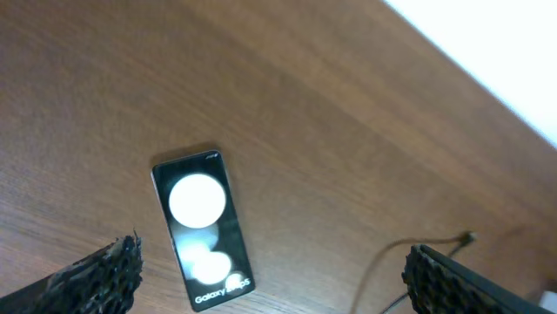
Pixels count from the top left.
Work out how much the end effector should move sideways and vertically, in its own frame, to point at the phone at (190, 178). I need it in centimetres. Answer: Go 9.2 cm to the left and 7.5 cm down.
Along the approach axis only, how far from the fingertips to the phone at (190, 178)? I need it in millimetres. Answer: 182 mm along the approach axis.
